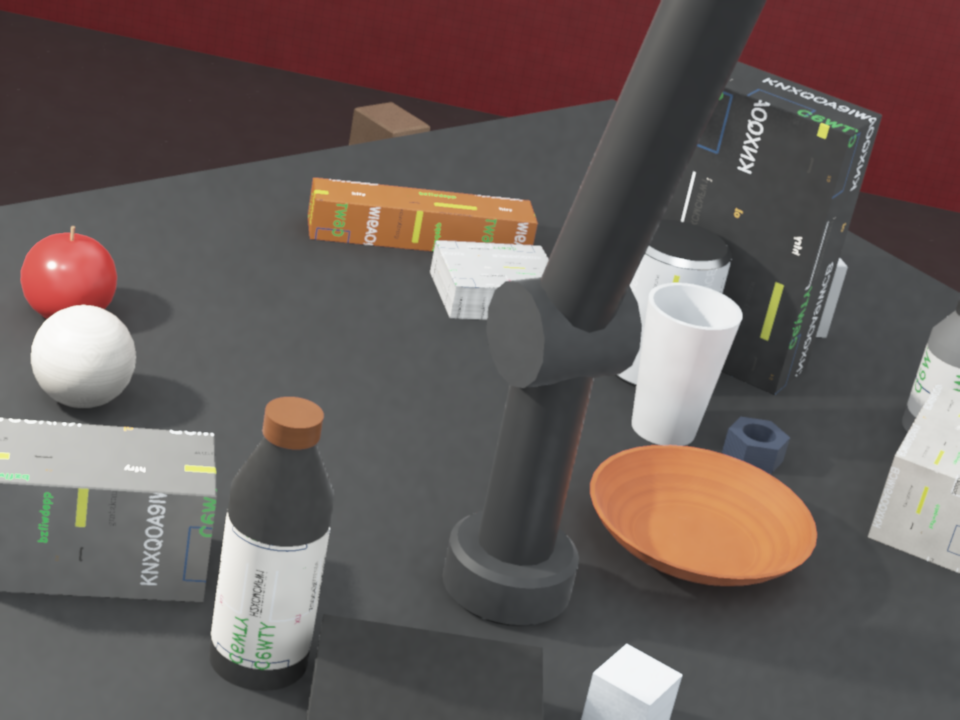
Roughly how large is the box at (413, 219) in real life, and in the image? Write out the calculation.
Actual size: about 18.4 cm
Opposite edges: (309, 208), (535, 232)
Size in the image = sqrt((535 - 309)^2 + (232 - 208)^2) = 227 px
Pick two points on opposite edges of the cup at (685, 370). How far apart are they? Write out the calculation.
Actual size: about 11.3 cm
Opposite edges: (675, 445), (698, 286)
Size in the image = sqrt((698 - 675)^2 + (445 - 286)^2) = 161 px
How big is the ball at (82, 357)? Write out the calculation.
Actual size: about 6.5 cm
Opposite edges: (32, 357), (135, 357)
Size in the image = 135 - 32 = 103 px
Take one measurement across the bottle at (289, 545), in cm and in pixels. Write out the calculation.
Actual size: about 5.4 cm
Opposite edges: (224, 536), (325, 551)
Size in the image = sqrt((325 - 224)^2 + (551 - 536)^2) = 102 px
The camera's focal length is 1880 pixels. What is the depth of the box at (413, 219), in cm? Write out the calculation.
Depth = focal length * actual size / size in the image = 1880 * 18.4 / 227 = 152.4 cm
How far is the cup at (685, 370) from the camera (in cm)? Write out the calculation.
Depth = focal length * actual size / size in the image = 1880 * 11.3 / 161 = 132.0 cm
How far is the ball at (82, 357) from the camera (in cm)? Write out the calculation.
Depth = focal length * actual size / size in the image = 1880 * 6.5 / 103 = 118.6 cm
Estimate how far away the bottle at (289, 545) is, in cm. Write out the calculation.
Depth = focal length * actual size / size in the image = 1880 * 5.4 / 102 = 99.5 cm
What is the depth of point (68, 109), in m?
3.873
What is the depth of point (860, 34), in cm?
406.7
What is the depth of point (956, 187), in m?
4.204
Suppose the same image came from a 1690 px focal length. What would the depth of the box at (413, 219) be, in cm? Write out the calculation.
Depth = focal length * actual size / size in the image = 1690 * 18.4 / 227 = 137.0 cm
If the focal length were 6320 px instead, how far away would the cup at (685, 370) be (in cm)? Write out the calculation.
Depth = focal length * actual size / size in the image = 6320 * 11.3 / 161 = 443.6 cm
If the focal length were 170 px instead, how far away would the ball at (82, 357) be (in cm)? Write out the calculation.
Depth = focal length * actual size / size in the image = 170 * 6.5 / 103 = 10.7 cm
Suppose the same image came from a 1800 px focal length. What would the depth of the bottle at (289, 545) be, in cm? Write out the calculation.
Depth = focal length * actual size / size in the image = 1800 * 5.4 / 102 = 95.3 cm
